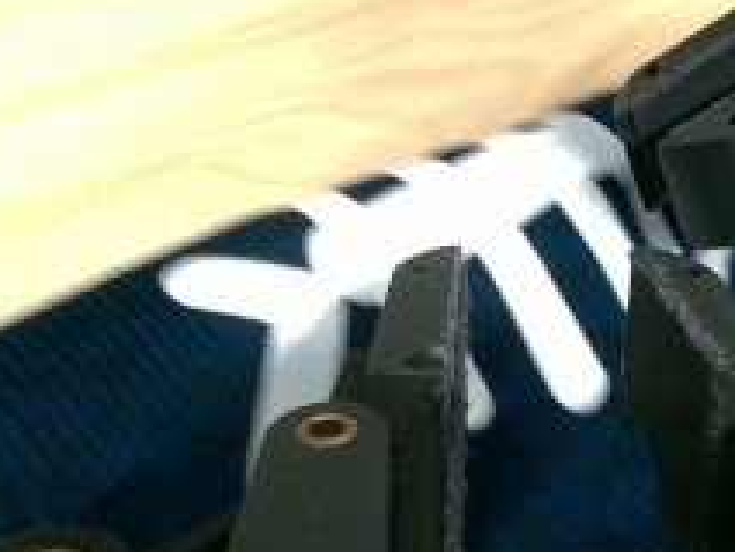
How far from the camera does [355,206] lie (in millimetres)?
127

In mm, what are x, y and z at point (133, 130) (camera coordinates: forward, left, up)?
(183, 53, 34)

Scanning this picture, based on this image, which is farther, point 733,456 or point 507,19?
point 507,19

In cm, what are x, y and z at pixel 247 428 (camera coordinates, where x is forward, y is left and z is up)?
(9.5, 1.4, -1.9)

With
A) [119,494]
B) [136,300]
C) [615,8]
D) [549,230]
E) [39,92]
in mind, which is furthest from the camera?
[615,8]

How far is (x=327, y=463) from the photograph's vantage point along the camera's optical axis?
0.068m

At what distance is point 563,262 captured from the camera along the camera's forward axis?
0.440 feet

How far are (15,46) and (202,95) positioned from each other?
4.2 cm

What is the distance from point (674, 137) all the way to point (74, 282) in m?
0.116

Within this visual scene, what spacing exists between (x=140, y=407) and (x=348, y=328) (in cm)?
2.9

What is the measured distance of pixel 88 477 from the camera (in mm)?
90

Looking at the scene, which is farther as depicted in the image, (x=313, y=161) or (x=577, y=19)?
(x=577, y=19)

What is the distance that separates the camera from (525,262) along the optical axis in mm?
132

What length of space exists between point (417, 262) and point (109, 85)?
12.0 cm

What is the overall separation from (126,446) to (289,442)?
0.032 m

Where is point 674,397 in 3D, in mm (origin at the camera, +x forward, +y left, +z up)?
(78, -33, -13)

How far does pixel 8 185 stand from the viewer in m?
0.166

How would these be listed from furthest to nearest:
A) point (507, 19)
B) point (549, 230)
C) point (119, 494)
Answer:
point (507, 19)
point (549, 230)
point (119, 494)

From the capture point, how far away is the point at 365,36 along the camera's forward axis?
0.749 ft

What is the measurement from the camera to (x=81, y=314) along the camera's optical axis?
0.347 feet

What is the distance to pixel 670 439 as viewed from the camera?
0.079 meters

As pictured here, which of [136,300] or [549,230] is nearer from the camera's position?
[136,300]

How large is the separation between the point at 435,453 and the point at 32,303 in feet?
0.341
